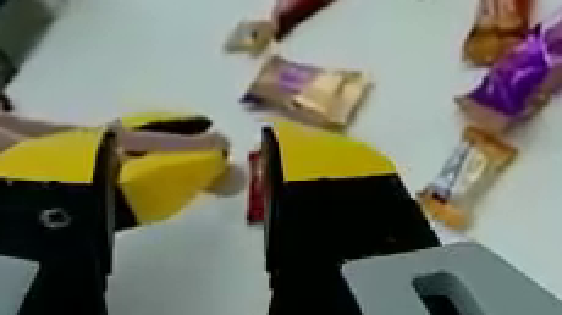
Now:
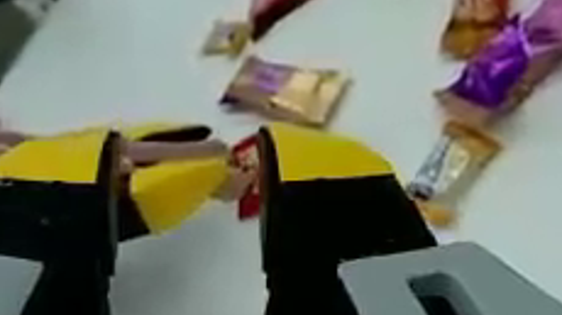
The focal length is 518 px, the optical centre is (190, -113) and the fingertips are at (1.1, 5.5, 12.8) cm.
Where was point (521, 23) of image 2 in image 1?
[542, 33]
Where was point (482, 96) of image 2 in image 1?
[502, 103]
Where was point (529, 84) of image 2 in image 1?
[546, 93]
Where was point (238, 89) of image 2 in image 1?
[261, 87]
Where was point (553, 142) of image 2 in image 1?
out of view
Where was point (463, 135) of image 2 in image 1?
[481, 140]
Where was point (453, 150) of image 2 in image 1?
[471, 154]
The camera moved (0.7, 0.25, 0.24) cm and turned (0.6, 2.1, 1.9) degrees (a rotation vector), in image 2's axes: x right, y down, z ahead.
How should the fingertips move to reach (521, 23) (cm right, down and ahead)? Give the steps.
Match in image 1: (542, 33)
Lens distortion: too large to triangulate
Depth ≈ 17.4 cm
Right of the camera ≈ 13.4 cm
Down from the camera ≈ 5.5 cm
From the fingertips = (right, down, depth) - fingertips = (13.4, 5.5, 17.4) - (1.1, 5.5, 12.8) = (12.3, 0.0, 4.6) cm
Between the fingers? no
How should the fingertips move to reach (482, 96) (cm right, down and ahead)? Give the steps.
Match in image 1: (502, 103)
Lens distortion: too large to triangulate
Depth ≈ 16.6 cm
Right of the camera ≈ 11.3 cm
Down from the camera ≈ 8.1 cm
From the fingertips = (right, down, depth) - fingertips = (11.3, 8.1, 16.6) - (1.1, 5.5, 12.8) = (10.2, 2.6, 3.8) cm
Between the fingers? no
